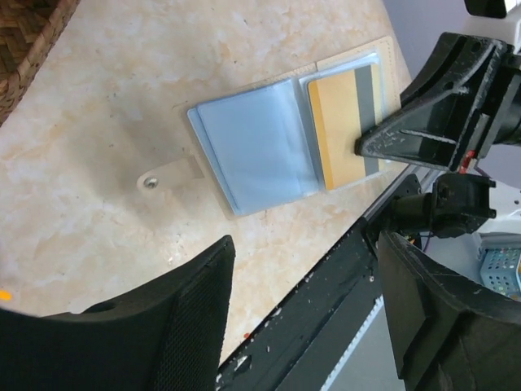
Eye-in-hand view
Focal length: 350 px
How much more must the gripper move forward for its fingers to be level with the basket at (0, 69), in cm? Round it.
15
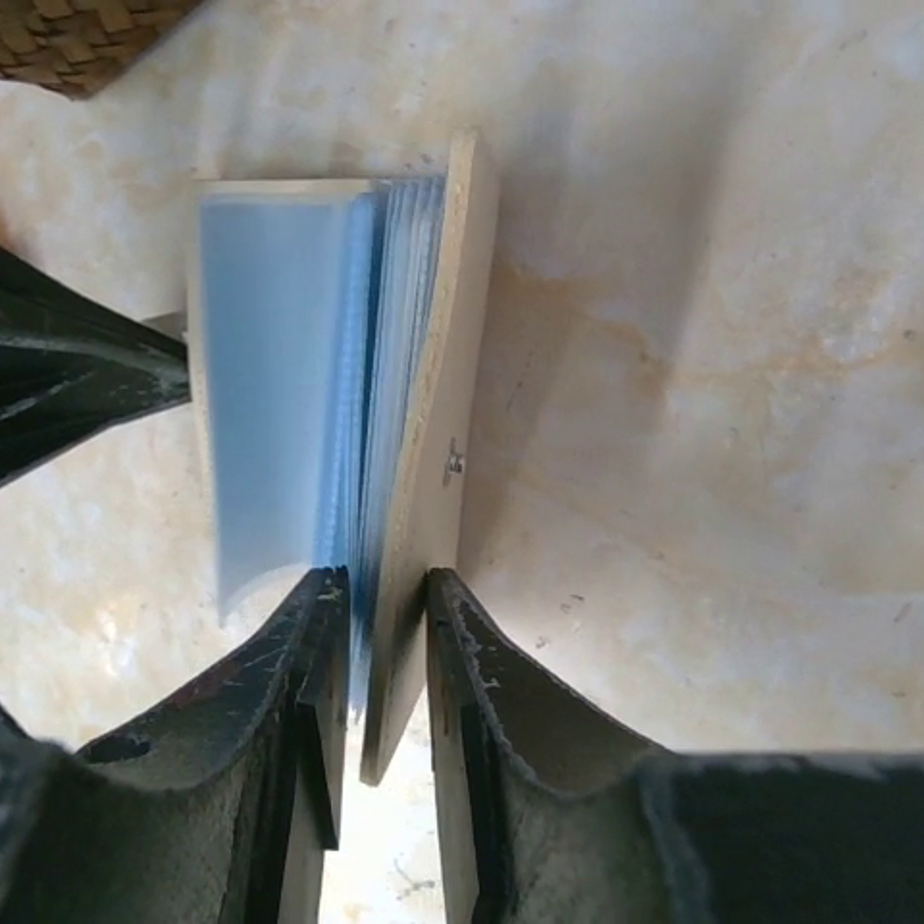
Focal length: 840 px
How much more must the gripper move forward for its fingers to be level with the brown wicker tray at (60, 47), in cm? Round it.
15
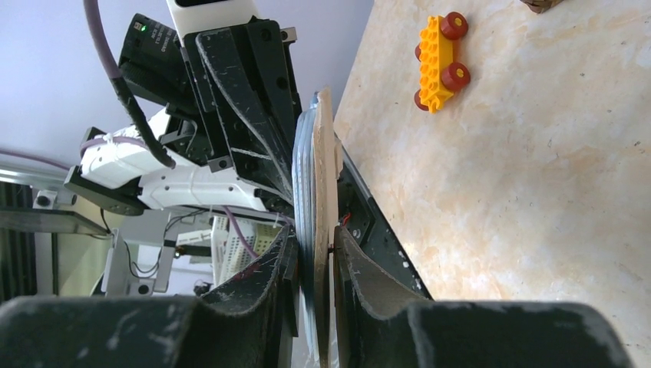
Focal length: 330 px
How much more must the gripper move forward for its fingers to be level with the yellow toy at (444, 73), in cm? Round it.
22
